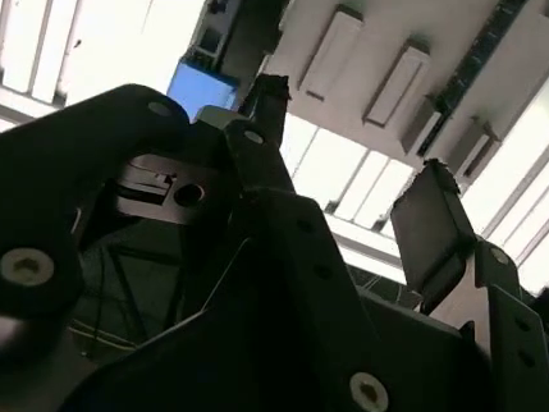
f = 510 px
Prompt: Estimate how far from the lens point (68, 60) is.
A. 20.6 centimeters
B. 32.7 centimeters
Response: B

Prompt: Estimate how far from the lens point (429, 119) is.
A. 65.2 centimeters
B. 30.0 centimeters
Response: B

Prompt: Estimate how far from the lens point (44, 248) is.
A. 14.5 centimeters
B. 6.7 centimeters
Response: B

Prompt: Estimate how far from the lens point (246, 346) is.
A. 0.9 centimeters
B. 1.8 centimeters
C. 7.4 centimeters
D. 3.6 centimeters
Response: C

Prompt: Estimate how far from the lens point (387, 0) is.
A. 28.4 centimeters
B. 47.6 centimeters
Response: A

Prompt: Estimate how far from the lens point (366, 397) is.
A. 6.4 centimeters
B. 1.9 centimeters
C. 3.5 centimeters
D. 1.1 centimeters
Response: A

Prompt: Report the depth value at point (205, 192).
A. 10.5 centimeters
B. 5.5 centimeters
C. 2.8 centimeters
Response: A

